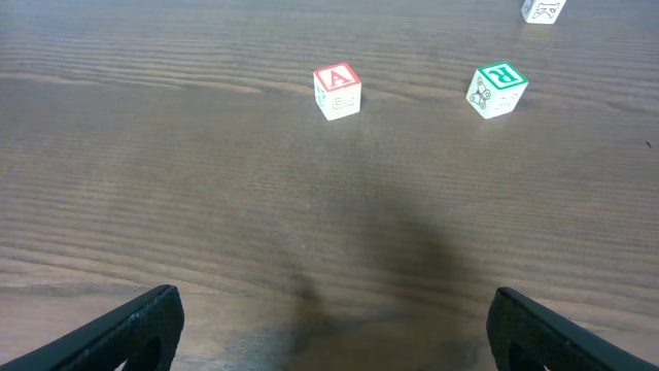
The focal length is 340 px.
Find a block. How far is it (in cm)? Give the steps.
Pixel: (337, 92)
Opposite edges: (332, 66), (344, 116)
Apparent span = √((344 − 332)² + (116 − 66)²) = 51 px
True span ≈ 4.0 cm
Distance = focal length × true span ÷ apparent span = 340 × 4.0 ÷ 51 = 26.7 cm
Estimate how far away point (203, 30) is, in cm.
35.9
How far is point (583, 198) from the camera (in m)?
0.230
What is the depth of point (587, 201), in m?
0.229
